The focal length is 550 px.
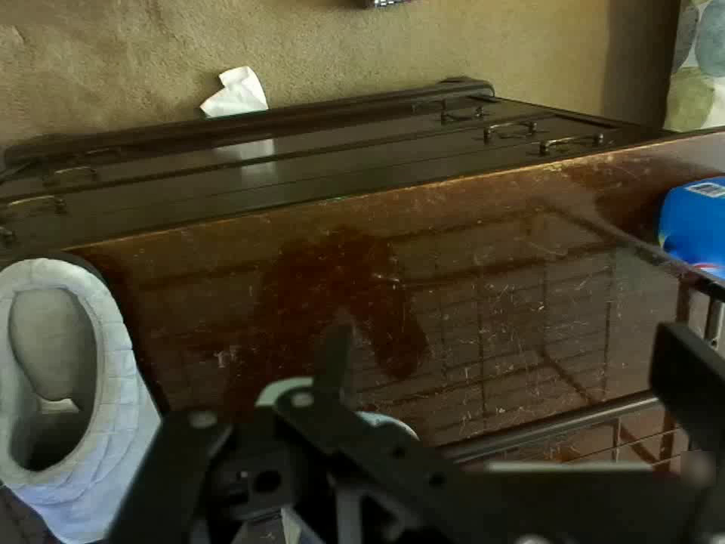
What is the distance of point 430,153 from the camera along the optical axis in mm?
554

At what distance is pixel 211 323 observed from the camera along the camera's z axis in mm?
466

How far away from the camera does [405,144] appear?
0.598 m

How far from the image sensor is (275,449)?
112mm

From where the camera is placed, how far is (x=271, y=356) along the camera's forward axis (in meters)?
0.490

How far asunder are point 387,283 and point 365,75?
1.980 ft

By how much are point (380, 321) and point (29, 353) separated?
0.267 metres

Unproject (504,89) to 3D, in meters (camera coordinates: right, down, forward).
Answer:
(0.268, -0.345, 1.034)

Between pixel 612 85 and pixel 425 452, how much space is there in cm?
117.0

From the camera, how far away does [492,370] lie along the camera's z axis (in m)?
0.549

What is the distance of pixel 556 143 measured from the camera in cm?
51.1

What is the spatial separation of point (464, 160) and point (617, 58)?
2.469ft

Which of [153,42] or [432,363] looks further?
[153,42]

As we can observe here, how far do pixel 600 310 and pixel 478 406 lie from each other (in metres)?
0.159

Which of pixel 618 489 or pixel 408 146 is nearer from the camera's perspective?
pixel 618 489

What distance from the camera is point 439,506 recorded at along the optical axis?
7.8 centimetres

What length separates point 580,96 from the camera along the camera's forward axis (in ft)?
3.512

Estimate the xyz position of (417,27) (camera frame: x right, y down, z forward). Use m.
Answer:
(0.096, -0.425, 0.961)

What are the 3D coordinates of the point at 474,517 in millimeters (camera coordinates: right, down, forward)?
(15, 33, 73)

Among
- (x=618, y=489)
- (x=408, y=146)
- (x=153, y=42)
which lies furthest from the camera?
(x=153, y=42)

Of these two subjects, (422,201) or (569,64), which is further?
(569,64)

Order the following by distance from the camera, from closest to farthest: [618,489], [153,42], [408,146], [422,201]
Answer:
1. [618,489]
2. [422,201]
3. [408,146]
4. [153,42]

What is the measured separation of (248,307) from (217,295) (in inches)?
1.05
